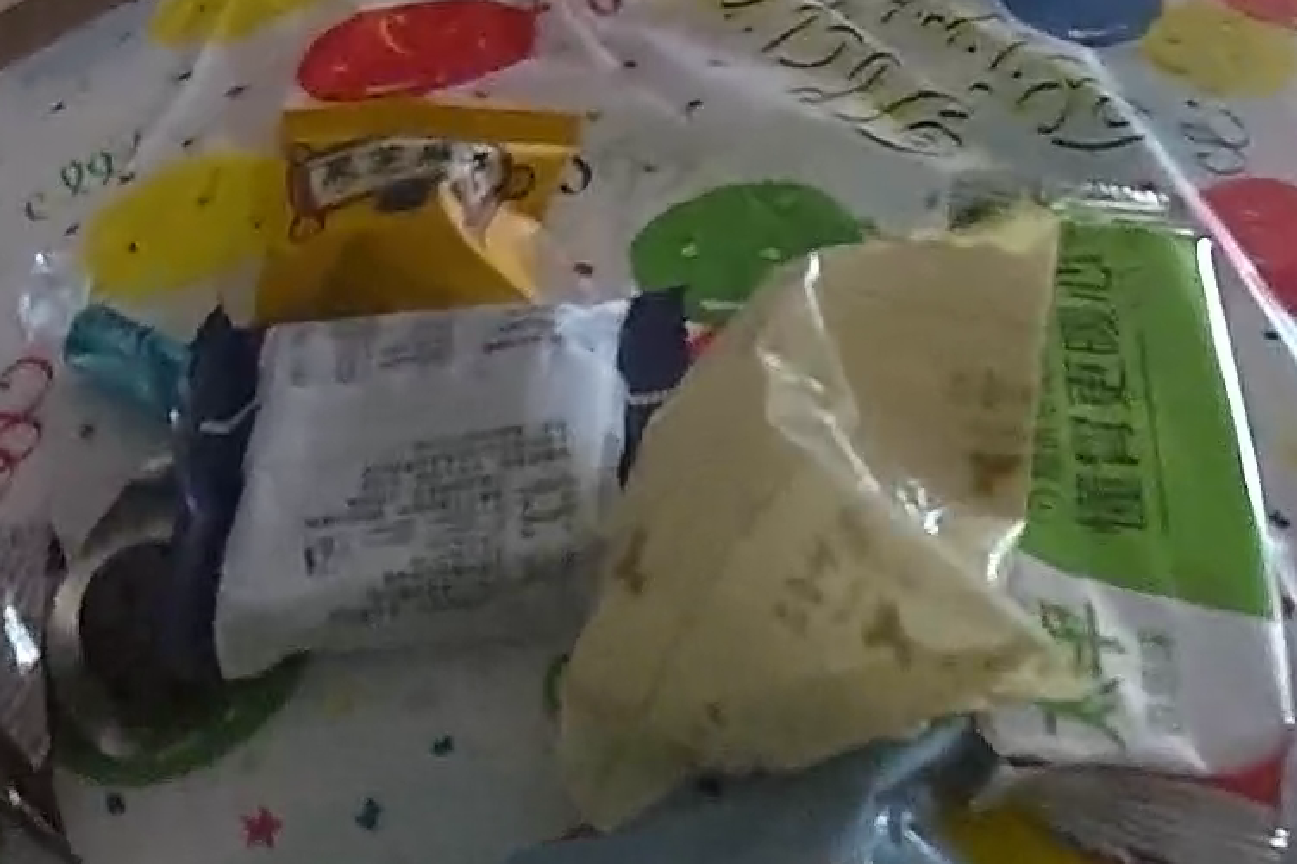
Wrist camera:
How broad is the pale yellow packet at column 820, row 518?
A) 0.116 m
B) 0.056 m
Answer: B
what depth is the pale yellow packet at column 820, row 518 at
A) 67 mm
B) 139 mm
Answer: B
